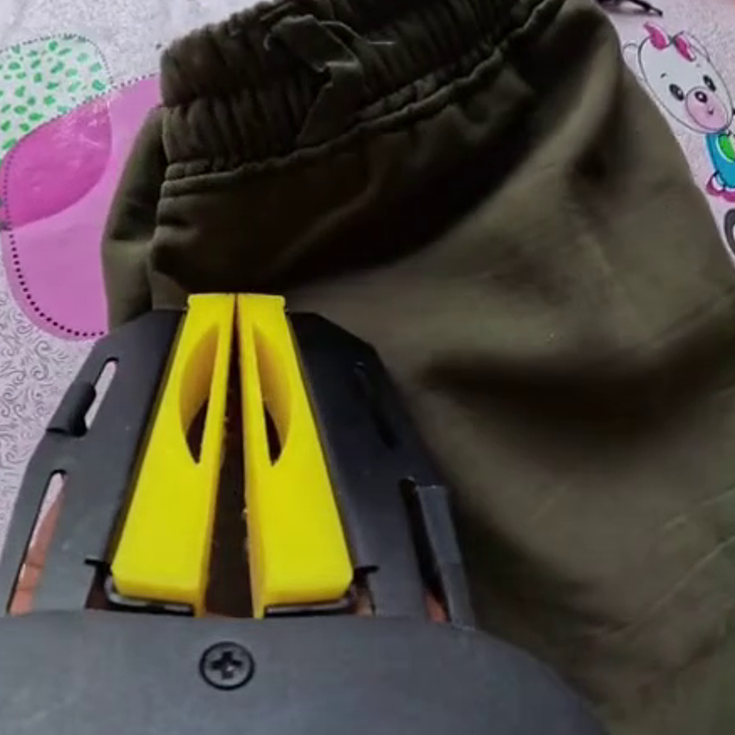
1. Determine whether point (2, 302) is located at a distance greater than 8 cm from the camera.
yes
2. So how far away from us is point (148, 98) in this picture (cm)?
19.8
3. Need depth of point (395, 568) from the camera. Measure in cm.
7.2
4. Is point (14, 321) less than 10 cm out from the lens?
no
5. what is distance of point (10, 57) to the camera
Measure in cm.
18.5
